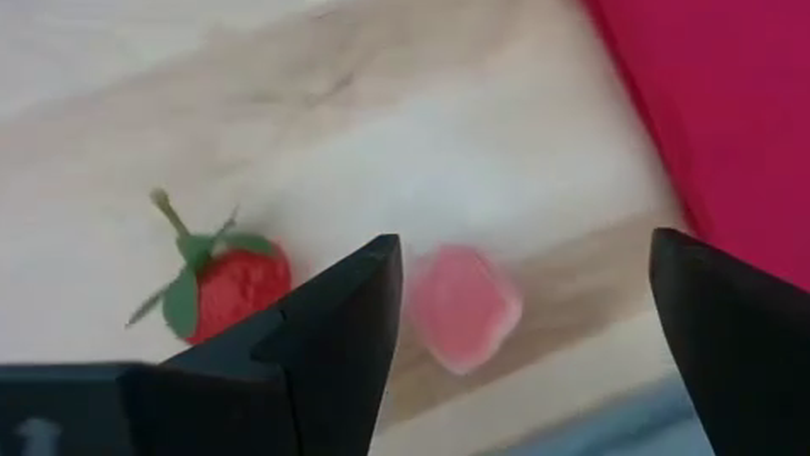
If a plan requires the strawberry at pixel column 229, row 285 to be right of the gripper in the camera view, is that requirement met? No
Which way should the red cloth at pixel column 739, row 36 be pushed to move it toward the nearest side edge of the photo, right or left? Right
